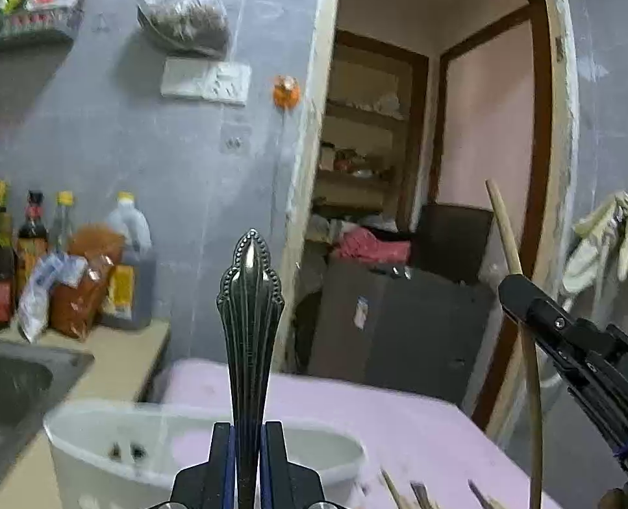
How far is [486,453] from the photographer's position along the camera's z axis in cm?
47.8

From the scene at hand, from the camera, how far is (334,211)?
2136 millimetres

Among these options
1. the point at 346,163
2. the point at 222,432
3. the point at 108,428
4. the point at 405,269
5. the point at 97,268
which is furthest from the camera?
the point at 346,163

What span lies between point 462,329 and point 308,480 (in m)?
1.413

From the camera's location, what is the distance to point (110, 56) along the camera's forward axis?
0.685m

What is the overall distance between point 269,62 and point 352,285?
89.4cm

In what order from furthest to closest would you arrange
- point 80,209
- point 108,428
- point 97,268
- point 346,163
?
point 346,163
point 80,209
point 97,268
point 108,428

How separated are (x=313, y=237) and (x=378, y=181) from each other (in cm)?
50.0

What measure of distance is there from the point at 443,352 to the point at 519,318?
4.207 ft

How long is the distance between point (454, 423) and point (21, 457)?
1.950ft

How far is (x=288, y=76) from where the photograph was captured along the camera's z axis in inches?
30.58

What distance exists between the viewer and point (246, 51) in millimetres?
748

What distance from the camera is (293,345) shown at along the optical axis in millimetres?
1891

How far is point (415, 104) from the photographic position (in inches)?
83.07

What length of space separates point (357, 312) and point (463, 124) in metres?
1.120

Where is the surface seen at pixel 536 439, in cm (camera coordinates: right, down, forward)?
(10.8, 7.8, 15.0)

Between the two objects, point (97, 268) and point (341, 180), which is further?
point (341, 180)

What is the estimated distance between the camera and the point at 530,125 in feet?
4.236

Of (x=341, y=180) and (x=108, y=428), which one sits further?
(x=341, y=180)

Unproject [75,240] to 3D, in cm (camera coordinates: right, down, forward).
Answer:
(-44.0, -4.2, 65.2)

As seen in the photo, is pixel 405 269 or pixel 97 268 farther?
pixel 405 269

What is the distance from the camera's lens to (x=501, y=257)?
4.426ft

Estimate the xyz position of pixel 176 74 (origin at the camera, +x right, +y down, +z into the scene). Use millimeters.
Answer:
(-255, -375, 716)
